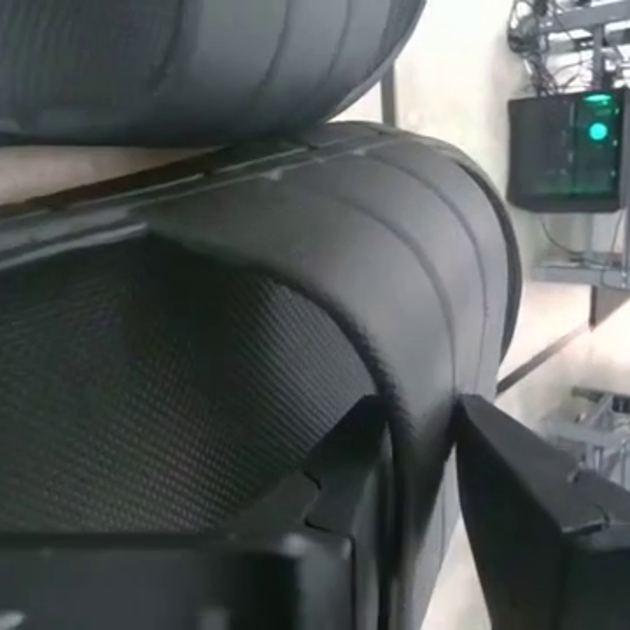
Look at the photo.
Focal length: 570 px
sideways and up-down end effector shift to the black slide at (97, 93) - Left by 0.065 m and up by 0.058 m.
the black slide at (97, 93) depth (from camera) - 0.114 m.
